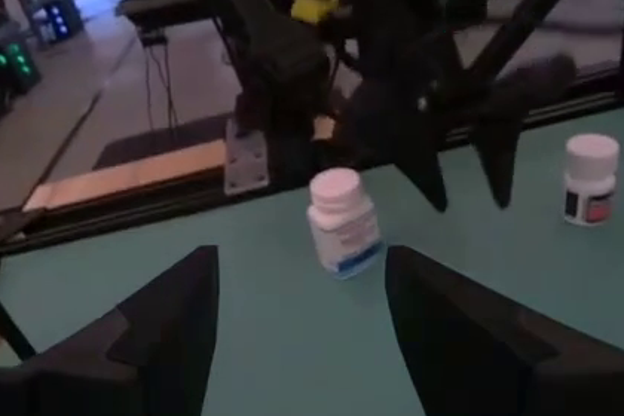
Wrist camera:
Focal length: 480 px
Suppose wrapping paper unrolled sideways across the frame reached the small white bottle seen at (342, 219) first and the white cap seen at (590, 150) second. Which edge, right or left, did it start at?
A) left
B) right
A
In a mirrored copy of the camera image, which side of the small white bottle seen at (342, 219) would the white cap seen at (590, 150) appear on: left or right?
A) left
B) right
A
